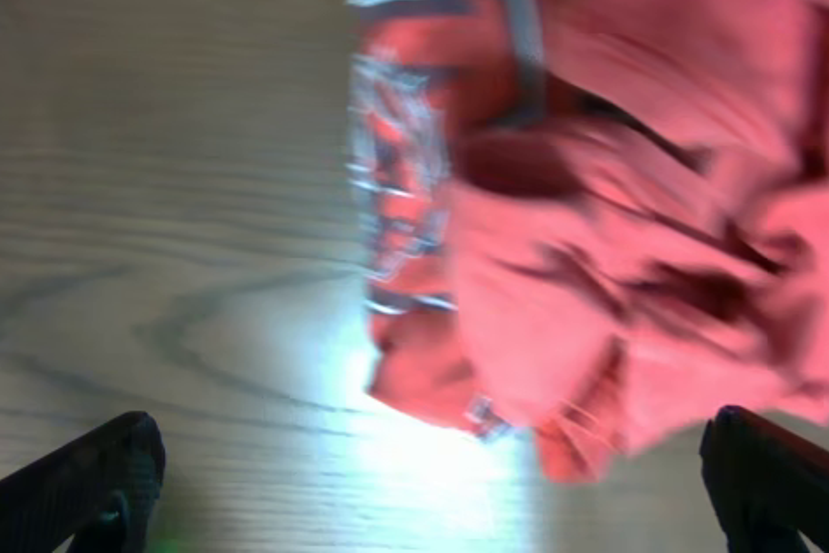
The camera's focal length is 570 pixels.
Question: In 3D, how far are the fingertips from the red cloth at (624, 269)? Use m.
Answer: 0.110

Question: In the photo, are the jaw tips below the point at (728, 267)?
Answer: yes

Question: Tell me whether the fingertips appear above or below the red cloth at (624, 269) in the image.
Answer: below

